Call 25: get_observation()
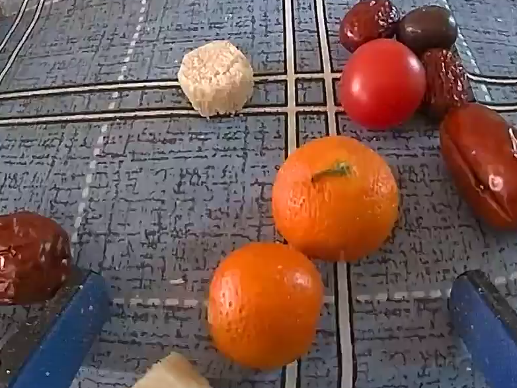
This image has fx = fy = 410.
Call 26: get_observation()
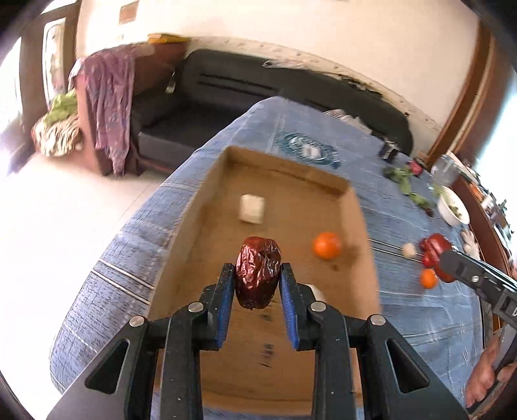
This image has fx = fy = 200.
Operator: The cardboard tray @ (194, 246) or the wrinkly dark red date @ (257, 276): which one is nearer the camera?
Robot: the wrinkly dark red date
